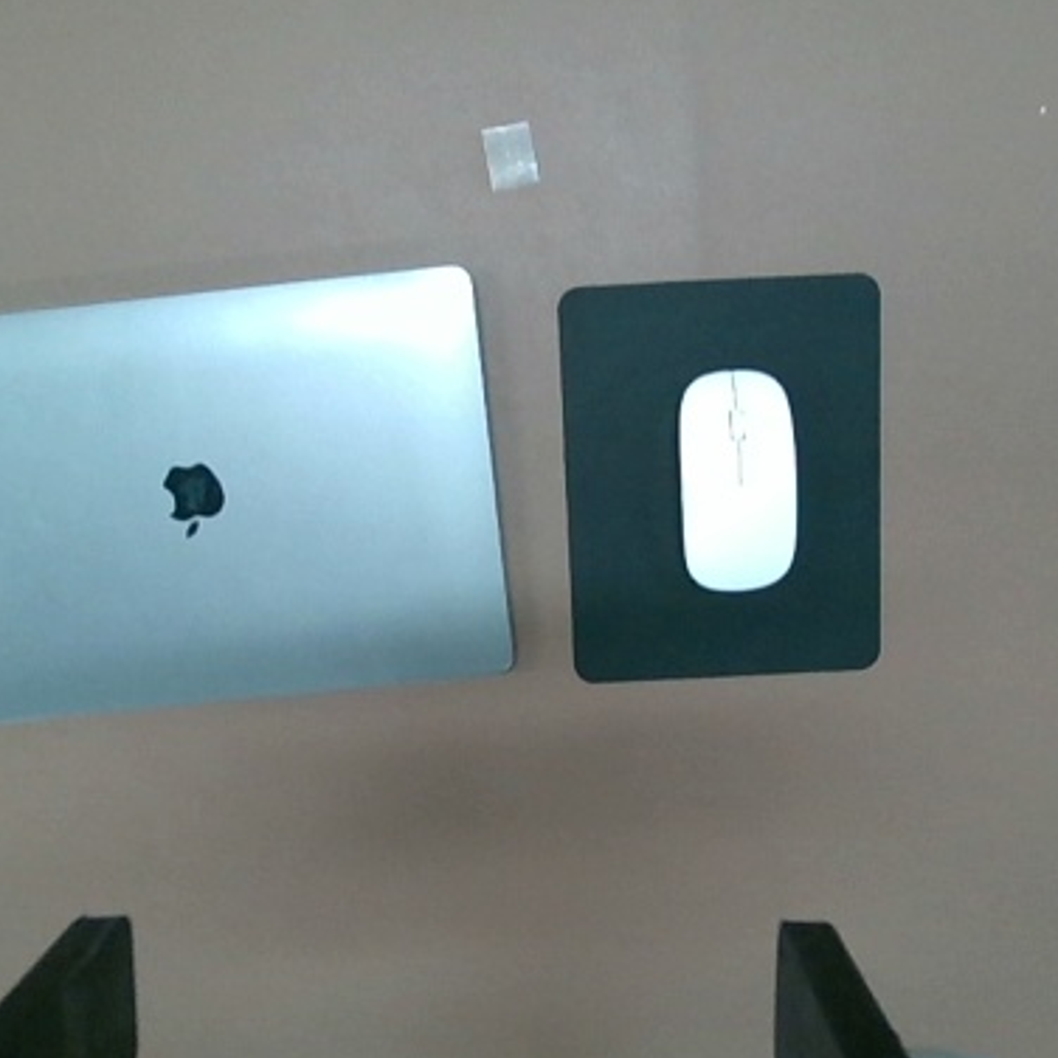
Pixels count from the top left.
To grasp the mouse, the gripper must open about 6 cm.
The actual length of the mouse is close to 12 cm.
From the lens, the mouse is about 56 cm away.
